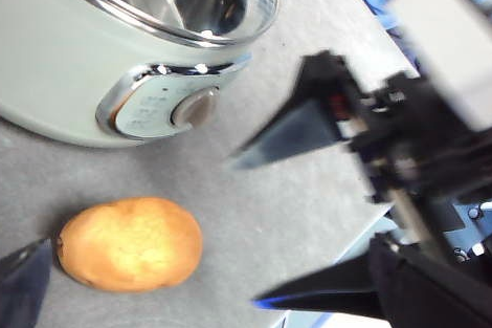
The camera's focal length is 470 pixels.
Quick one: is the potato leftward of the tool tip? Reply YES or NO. YES
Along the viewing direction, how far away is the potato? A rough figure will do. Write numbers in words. twenty-nine centimetres
